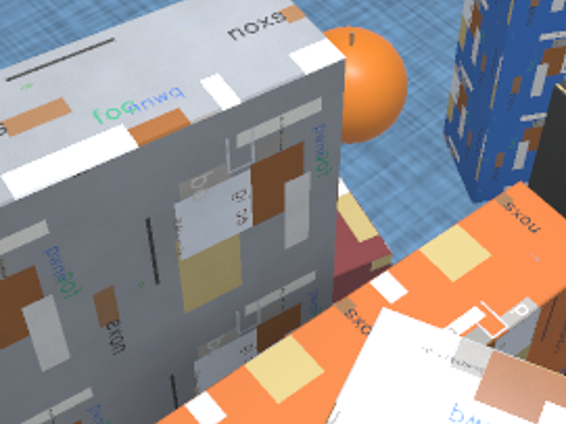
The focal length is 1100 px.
| camera range to point (564, 232) | 47.8 centimetres |
| foreground pick, point (529, 36) vs the box located at (38, 283) | the box located at (38, 283) |
| farther of point (239, 128) and point (186, 354) | point (186, 354) |
| point (554, 53) depth value | 60.1 centimetres |
